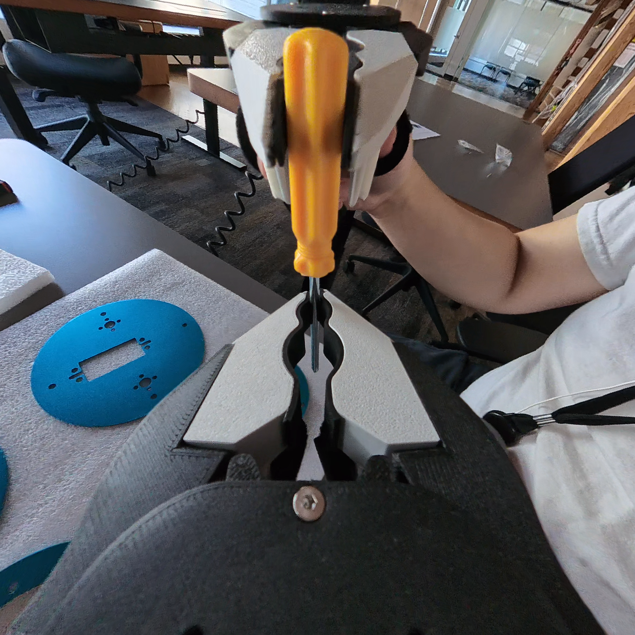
is the surface at [241, 156] closer than 440 cm to the camera
Return a boolean.
=> true
Which is farther out, the surface at [120, 124] or the surface at [428, 233]?
=> the surface at [120, 124]
Which is farther out, the surface at [41, 490] or the surface at [50, 139]?
=> the surface at [50, 139]
